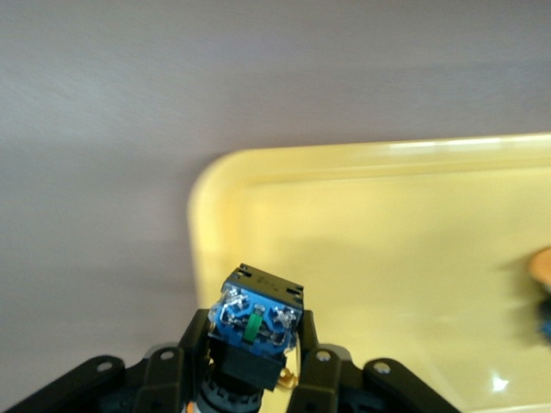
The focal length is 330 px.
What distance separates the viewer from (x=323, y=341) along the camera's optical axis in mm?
240

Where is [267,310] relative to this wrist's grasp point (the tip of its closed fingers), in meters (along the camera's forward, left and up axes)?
(-0.030, -0.007, 0.019)

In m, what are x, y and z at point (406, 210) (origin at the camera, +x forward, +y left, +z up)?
(0.220, -0.086, -0.002)

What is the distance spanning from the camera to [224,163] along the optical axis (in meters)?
0.177

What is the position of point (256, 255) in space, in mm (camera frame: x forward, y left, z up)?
(221, 14, -31)

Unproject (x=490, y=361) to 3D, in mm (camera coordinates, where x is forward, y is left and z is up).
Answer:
(254, -164, -119)

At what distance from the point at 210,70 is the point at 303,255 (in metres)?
0.129

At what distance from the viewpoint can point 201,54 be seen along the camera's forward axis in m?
0.191

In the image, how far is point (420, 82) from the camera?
0.202m

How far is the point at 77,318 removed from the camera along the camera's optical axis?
225 mm

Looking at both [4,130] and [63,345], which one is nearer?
[4,130]

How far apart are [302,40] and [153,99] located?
0.093m

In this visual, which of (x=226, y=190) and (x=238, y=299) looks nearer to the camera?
(x=238, y=299)

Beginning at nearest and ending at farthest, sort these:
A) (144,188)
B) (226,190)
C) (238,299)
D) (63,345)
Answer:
1. (238,299)
2. (226,190)
3. (144,188)
4. (63,345)

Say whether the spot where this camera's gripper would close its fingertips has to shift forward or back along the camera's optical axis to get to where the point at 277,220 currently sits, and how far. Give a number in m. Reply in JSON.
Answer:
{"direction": "forward", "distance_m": 0.052}

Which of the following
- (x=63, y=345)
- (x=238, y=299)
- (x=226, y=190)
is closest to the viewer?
(x=238, y=299)

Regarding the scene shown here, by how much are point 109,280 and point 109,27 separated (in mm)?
155

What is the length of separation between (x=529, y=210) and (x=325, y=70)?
16.9 centimetres

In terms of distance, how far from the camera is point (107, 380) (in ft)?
0.337

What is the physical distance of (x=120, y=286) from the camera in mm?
221

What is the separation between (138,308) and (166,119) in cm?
12.8

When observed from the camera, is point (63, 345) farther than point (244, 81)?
Yes

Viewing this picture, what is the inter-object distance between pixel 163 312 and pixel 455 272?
20.6 centimetres

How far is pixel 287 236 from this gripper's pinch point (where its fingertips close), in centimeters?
7.1

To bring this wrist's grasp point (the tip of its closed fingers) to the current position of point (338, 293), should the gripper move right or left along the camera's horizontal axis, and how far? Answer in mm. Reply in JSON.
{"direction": "right", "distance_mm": 53}

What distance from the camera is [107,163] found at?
202 millimetres

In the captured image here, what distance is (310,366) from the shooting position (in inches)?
4.34
